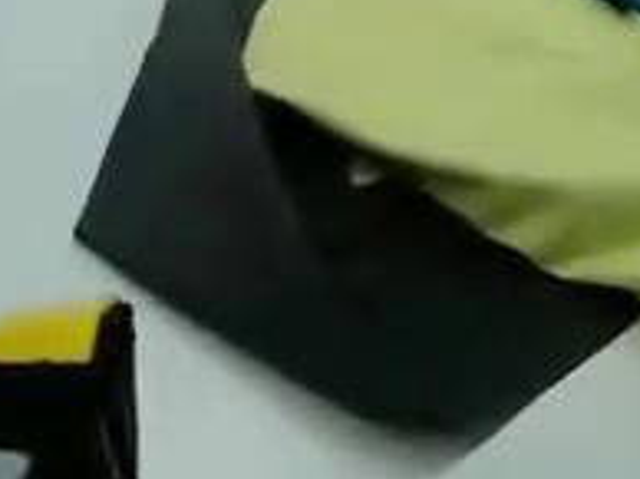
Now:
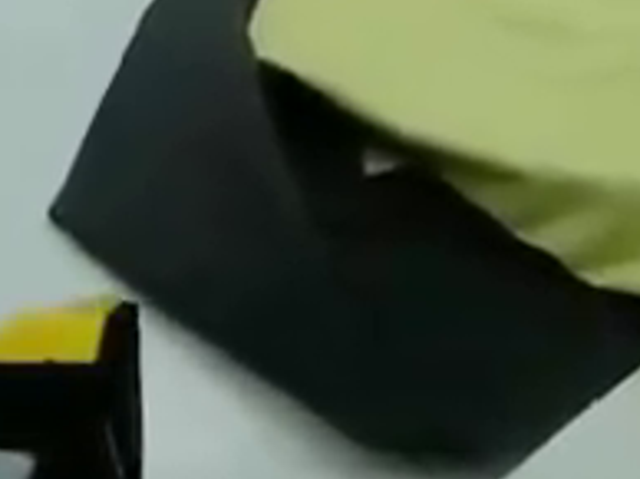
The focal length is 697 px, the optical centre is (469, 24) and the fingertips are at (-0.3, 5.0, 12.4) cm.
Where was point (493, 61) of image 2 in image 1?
[468, 79]
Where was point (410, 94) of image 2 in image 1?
[391, 113]
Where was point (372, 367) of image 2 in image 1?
[361, 354]
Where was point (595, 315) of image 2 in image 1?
[561, 303]
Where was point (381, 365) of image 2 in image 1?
[369, 351]
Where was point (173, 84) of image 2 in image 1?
[176, 114]
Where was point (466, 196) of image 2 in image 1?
[443, 202]
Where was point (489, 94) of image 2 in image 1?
[464, 110]
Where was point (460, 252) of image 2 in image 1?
[439, 254]
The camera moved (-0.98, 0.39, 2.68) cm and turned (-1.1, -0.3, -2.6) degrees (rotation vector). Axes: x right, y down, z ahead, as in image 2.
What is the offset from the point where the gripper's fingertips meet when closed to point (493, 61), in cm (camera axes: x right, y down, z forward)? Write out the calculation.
Same point in image 1: (468, 79)
Lens distortion: small
With the camera's turn undone = (468, 79) rotated by (1.1, 0.3, 2.6) degrees = (469, 66)
Parallax in x = 469 - 493 = -24 px
Pixels from centre = 469 - 469 = 0 px
Depth = (focal length * move right - pixels from centre * move ahead) / parallax = (697 * (-0.98) - 0 * 2.68) / (-24) = (-683.06 - 0) / (-24) = -683.06 / (-24) = 28.5 cm
Right of the camera = (x - centre x) * depth / focal length = (493 - 469) * 28.5 / 697 = 1.0 cm
Down from the camera = (y - centre y) * depth / focal length = (61 - 24) * 28.5 / 697 = 1.5 cm
Offset = (right, down, depth) - fingertips = (1.0, 1.5, 28.5) - (-0.3, 5.0, 12.4) = (1.3, -3.5, 16.1) cm
Between the fingers? no
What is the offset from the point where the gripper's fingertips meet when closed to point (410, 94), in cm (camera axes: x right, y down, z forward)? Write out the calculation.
Same point in image 1: (391, 113)
Lens distortion: small
With the camera's turn undone = (391, 113) rotated by (1.1, 0.3, 2.6) degrees = (391, 96)
Parallax in x = 391 - 410 = -19 px
Pixels from centre = 391 - 469 = -78 px
Depth = (focal length * move right - pixels from centre * move ahead) / parallax = (697 * (-0.98) - (-78) * 2.68) / (-19) = (-683.06 - (-209.04)) / (-19) = -474.02 / (-19) = 24.9 cm
Right of the camera = (x - centre x) * depth / focal length = (410 - 469) * 24.9 / 697 = -2.1 cm
Down from the camera = (y - centre y) * depth / focal length = (94 - 24) * 24.9 / 697 = 2.5 cm
Offset = (right, down, depth) - fingertips = (-2.1, 2.5, 24.9) - (-0.3, 5.0, 12.4) = (-1.8, -2.5, 12.5) cm
Between the fingers? no
